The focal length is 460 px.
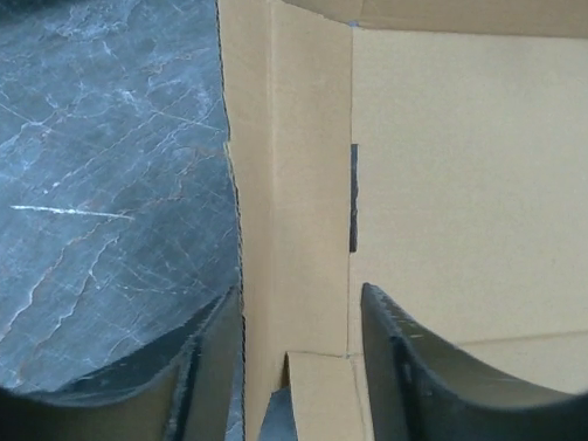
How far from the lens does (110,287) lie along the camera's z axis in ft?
0.845

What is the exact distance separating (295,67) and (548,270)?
0.640 feet

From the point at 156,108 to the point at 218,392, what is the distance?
24.1 centimetres

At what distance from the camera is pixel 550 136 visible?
0.872 feet

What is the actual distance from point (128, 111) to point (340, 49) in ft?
0.485

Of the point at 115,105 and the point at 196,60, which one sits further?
the point at 196,60

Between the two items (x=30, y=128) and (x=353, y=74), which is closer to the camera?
(x=353, y=74)

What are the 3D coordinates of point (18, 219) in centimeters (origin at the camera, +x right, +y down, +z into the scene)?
(-15.8, 0.0, 26.5)

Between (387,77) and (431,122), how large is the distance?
0.035 m

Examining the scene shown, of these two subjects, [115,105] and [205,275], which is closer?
[205,275]

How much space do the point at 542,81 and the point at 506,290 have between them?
0.408ft

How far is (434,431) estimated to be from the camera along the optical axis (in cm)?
6.5

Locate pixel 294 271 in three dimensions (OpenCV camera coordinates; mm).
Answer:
(0, 28, 245)

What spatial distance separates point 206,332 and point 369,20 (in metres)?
0.200

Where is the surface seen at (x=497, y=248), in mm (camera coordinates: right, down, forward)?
(122, 17, 272)

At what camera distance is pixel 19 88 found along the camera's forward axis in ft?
0.979

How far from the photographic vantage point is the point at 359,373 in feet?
0.849

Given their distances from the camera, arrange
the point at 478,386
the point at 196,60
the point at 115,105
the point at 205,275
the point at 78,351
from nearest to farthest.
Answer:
the point at 478,386, the point at 78,351, the point at 205,275, the point at 115,105, the point at 196,60

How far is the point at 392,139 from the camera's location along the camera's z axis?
0.838 ft

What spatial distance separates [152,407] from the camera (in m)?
0.066

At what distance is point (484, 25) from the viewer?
0.816 ft

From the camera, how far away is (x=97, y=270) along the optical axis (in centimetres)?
26.0

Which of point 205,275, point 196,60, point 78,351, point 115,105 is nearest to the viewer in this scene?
point 78,351
